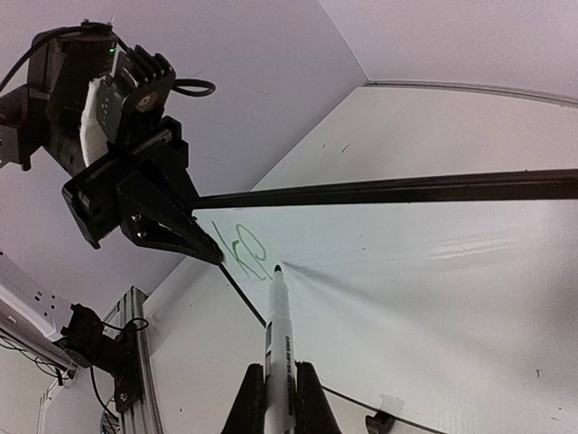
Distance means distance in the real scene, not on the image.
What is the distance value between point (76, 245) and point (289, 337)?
0.626m

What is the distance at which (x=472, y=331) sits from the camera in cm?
9.4

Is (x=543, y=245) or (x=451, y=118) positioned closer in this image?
(x=543, y=245)

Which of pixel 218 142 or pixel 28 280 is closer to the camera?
pixel 28 280

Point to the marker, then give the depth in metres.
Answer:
(279, 334), 0.108 metres

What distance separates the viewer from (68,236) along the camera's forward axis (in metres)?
0.543

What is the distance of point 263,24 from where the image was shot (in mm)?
567

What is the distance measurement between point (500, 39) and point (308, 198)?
1.551 feet

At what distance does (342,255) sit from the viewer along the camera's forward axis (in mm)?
116

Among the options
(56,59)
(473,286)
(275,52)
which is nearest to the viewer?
(473,286)

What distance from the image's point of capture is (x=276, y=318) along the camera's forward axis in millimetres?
115

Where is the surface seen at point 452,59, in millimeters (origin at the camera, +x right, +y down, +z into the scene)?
(302, -281, 448)

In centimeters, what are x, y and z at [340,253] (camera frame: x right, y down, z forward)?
(2.2, 1.4, 11.6)

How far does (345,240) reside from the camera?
109mm

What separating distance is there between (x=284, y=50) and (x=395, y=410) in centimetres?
65.8

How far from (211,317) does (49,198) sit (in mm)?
409

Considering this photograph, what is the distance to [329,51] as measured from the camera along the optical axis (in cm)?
64.7

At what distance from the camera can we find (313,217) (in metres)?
0.112
